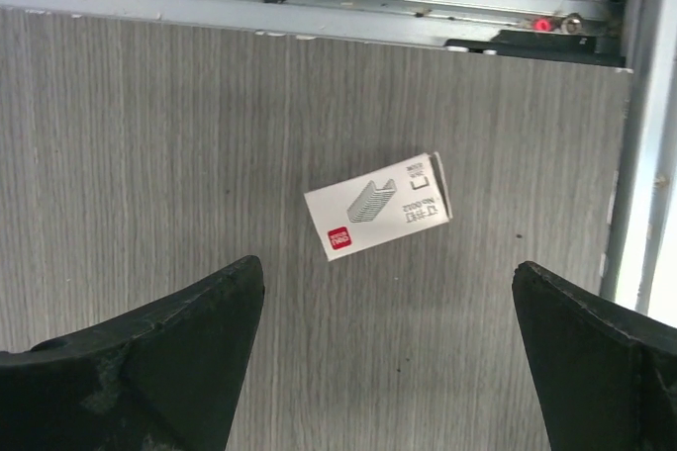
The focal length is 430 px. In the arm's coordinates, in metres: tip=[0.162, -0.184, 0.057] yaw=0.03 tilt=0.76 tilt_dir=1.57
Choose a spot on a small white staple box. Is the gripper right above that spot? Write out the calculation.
Small white staple box: pixel (381, 206)
Where the gripper would land: (385, 245)
Error right in the picture ≈ -0.001 m
Error up in the picture ≈ 0.020 m
Picture right, in the arm's axes = (cos(yaw), sin(yaw)) = (cos(0.03), sin(0.03)) = (1.000, 0.030)
Picture up, in the arm's axes = (-sin(yaw), cos(yaw)) = (-0.030, 1.000)
Move = error right · picture right + error up · picture up = -0.001 · (1.000, 0.030) + 0.020 · (-0.030, 1.000) = (-0.002, 0.020) m
Target = tip + move = (0.162, -0.184) + (-0.002, 0.020) = (0.160, -0.164) m
Length of the move = √((-0.002)² + 0.020²) = 0.02010 m
Lined up (within 0.02 m)? 0.02010 ≥ 0.02, so no
